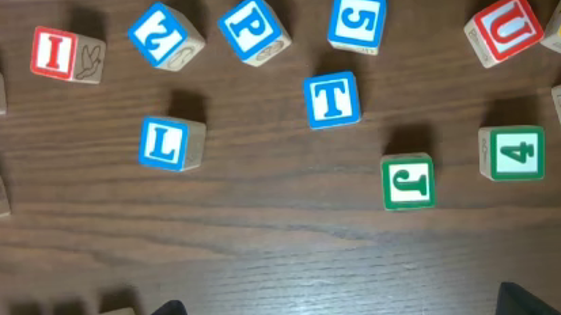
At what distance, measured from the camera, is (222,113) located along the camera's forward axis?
0.307m

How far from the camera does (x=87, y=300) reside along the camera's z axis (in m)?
0.344

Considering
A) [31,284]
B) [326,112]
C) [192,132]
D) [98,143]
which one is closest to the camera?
[326,112]

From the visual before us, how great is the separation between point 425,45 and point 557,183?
12.2cm

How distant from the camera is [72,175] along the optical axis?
0.337 m

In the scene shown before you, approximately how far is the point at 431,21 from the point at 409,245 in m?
0.146

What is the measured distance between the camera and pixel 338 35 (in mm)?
254

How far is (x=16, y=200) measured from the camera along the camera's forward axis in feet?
1.147

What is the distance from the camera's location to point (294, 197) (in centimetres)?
30.0

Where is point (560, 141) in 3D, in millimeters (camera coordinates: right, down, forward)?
(176, -10, 258)

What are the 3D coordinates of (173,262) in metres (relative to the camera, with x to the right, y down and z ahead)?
(-0.076, 0.076, 0.325)

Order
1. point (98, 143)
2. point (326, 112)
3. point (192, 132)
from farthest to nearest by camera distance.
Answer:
point (98, 143) > point (192, 132) > point (326, 112)

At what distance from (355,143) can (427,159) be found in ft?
0.176

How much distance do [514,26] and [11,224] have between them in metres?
0.373

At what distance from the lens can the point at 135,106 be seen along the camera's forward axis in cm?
32.1

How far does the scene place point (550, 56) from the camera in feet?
0.837

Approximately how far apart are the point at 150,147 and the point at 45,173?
0.106 m

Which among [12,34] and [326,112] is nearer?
[326,112]

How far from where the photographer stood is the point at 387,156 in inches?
10.71

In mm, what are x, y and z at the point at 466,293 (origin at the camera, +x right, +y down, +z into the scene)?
(124, 91, 279)

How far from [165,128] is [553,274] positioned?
26.6cm

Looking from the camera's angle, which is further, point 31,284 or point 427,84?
point 31,284
